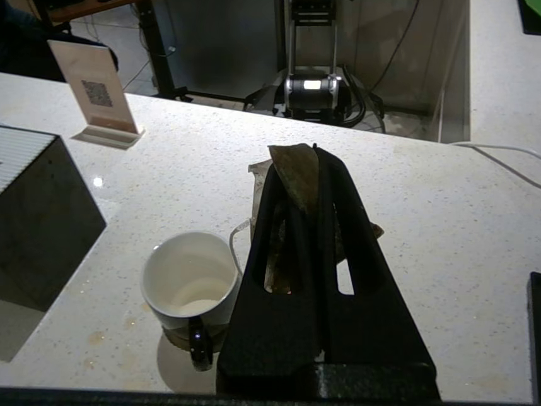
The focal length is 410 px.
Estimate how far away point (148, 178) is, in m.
0.597
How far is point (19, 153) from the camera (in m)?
0.414
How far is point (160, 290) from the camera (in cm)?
39.2
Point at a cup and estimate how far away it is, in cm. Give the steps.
Location: (191, 275)
Endpoints: (173, 336), (206, 232)
Size in the image = sqrt((206 - 173)^2 + (336 - 232)^2) = 109 px
Actual size: about 9.9 cm
Distance from the camera = focal length * actual size / size in the image = 410 * 9.9 / 109 = 37.2 cm
